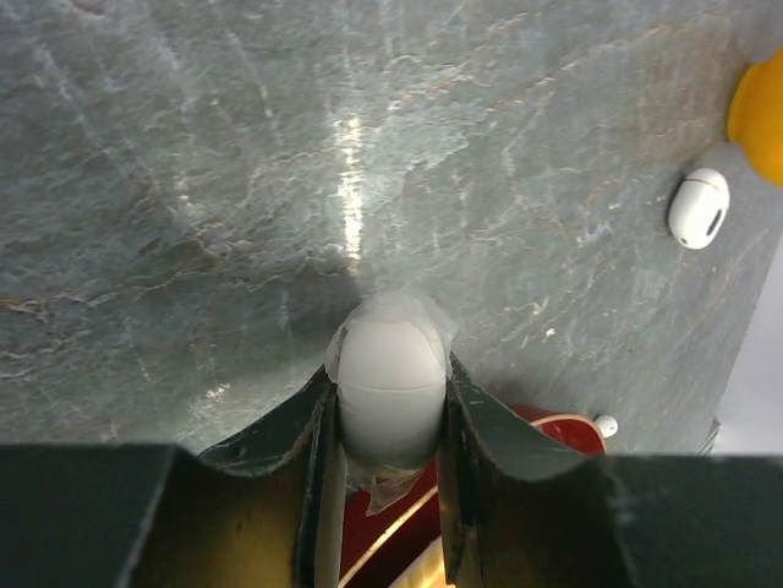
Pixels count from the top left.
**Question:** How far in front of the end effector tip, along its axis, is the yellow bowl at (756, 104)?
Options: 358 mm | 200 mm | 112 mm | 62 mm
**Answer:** 200 mm

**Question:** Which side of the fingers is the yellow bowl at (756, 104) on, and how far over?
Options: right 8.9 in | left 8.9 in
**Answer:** right 8.9 in

